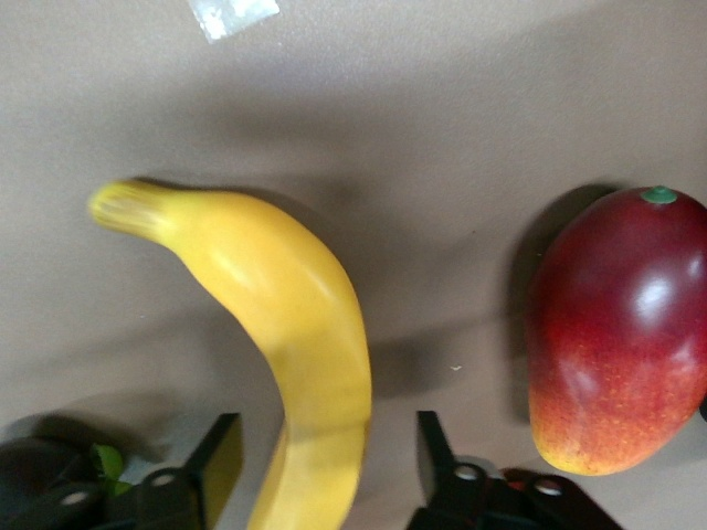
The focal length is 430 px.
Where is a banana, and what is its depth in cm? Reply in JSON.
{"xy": [288, 310], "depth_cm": 13.1}
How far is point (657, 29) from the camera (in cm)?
14.0
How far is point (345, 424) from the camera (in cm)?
14.4
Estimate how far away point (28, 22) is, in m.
0.12
